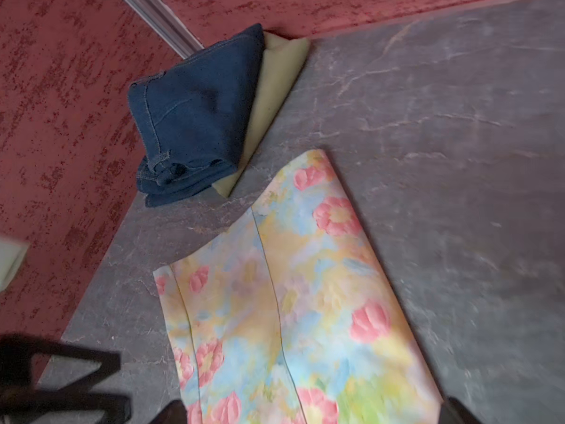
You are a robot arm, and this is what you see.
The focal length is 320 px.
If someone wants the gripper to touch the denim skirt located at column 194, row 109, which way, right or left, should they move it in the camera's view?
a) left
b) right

a)

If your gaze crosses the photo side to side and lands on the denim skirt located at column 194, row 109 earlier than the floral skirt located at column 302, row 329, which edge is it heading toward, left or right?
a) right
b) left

a)

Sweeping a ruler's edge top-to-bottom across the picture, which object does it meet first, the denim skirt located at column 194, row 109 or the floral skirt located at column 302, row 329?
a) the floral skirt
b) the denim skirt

b)

